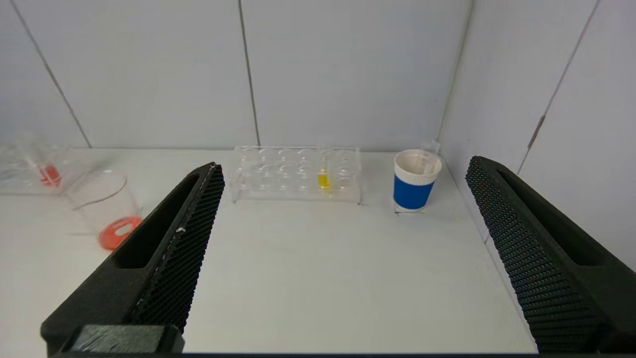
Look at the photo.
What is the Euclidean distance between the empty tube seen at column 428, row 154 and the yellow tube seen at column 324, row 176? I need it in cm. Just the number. 18.3
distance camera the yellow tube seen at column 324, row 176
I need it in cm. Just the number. 56.8
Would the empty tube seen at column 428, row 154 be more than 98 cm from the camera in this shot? no
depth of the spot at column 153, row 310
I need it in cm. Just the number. 7.2
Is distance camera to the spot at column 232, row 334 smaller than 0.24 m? no
